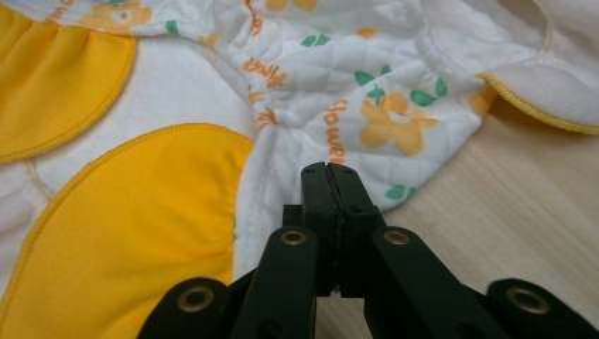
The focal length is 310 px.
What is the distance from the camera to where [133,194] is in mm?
96

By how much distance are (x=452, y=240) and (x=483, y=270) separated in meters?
0.01

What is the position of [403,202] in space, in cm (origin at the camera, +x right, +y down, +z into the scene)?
(3.5, 1.1, 10.4)

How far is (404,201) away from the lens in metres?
0.10

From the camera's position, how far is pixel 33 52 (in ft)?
0.47

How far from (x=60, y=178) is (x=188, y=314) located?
106mm

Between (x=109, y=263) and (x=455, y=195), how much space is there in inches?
4.68

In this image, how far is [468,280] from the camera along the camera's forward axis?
0.345ft

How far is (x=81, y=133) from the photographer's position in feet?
0.42

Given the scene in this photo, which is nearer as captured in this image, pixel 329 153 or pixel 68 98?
pixel 329 153

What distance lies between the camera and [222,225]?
0.304 feet

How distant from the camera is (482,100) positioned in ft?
0.38

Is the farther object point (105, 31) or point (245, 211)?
point (105, 31)

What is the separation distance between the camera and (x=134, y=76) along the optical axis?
13.9cm

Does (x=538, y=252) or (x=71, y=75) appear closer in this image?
(x=538, y=252)

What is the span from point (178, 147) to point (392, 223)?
0.249ft

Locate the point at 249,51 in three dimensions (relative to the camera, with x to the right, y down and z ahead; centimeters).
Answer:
(-2.0, -4.9, 12.7)
